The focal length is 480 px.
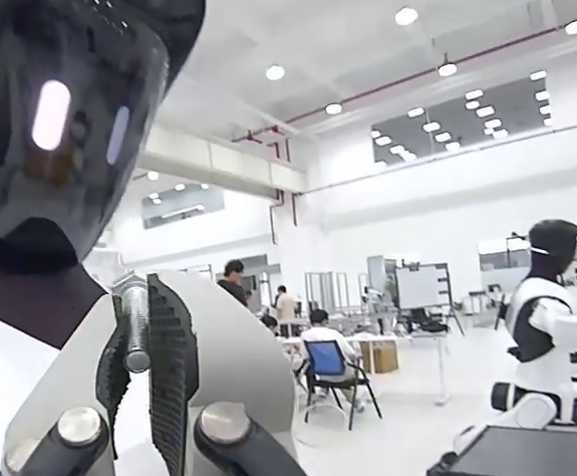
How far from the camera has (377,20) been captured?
5377 millimetres

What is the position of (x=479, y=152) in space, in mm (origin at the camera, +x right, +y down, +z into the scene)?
(2356, -1068, 6978)

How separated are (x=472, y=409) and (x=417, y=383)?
0.74 meters

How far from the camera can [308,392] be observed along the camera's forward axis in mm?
4109

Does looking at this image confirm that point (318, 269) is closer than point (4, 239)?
No

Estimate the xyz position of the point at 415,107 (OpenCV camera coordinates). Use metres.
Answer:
(1.591, -1.691, 7.130)

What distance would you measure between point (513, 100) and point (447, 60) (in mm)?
1163

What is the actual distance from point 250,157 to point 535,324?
5.54 metres

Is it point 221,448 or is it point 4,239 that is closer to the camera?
point 221,448

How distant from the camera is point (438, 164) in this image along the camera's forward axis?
7.12 metres

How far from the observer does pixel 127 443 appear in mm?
232

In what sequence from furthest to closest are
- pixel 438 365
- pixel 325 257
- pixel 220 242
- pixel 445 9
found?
pixel 325 257 > pixel 220 242 > pixel 445 9 > pixel 438 365

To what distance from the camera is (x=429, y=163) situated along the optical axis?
23.476ft

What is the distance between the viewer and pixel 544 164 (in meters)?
6.78

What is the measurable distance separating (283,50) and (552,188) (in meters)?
3.74

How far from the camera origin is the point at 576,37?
6.34 meters

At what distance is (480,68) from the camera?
21.822 ft
